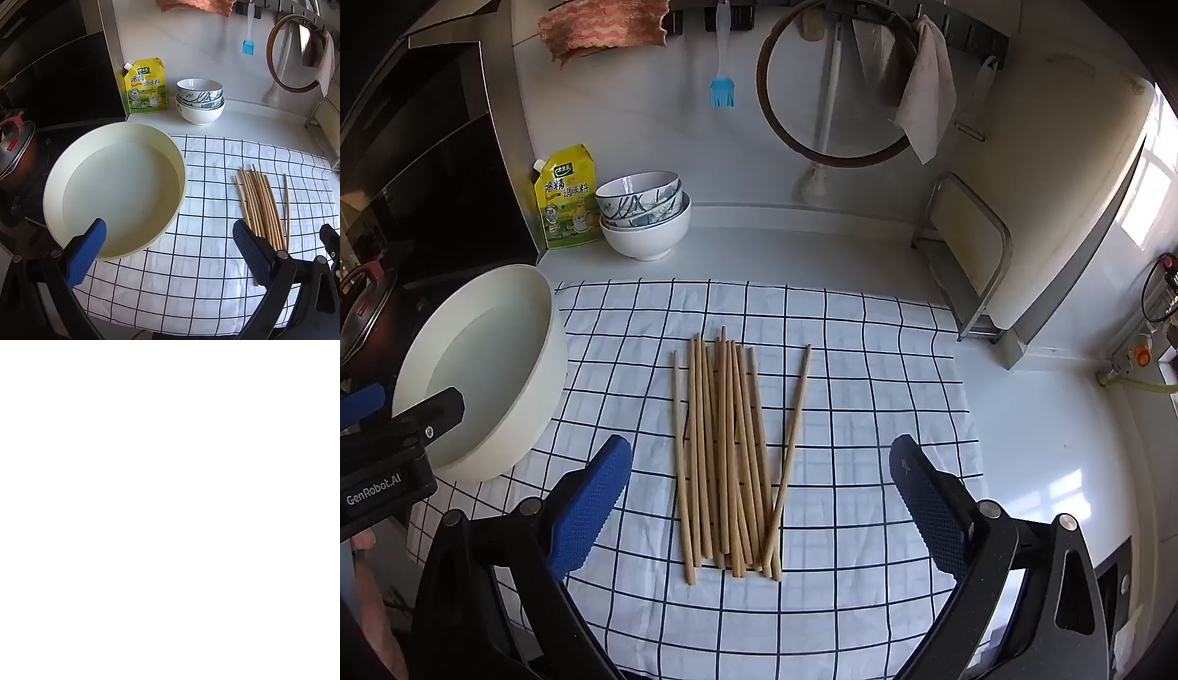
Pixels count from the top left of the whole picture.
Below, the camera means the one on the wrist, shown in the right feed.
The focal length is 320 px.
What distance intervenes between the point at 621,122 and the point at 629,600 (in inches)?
23.20

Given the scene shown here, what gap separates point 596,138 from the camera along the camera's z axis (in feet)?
1.204

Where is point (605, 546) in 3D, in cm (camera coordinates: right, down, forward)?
(-13.7, 16.8, 22.2)

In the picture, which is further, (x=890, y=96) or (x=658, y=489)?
(x=890, y=96)

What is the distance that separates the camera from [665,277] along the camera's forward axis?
393mm

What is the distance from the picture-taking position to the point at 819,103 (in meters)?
0.339

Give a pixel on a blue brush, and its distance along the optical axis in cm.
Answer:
[722,92], 28.6 cm

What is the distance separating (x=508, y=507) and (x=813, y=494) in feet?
1.019

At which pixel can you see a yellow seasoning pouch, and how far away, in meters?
(565,199), 0.426 meters

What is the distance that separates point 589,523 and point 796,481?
0.741ft

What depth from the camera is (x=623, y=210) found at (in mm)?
346

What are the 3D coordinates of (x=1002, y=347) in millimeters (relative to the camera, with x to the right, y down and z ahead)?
(352, -14, 374)

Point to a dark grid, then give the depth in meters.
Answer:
[864,419], 0.311 meters

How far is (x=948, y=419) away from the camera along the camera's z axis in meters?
0.309

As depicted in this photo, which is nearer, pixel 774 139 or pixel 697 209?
pixel 774 139

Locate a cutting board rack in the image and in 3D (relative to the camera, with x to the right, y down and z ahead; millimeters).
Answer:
[969, 262], at (282, -128, 355)

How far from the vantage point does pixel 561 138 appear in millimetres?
353

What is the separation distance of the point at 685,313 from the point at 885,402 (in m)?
0.253

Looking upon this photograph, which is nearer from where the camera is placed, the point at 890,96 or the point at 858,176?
the point at 890,96

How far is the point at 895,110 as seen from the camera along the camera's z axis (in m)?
0.323

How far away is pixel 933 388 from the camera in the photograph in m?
0.334
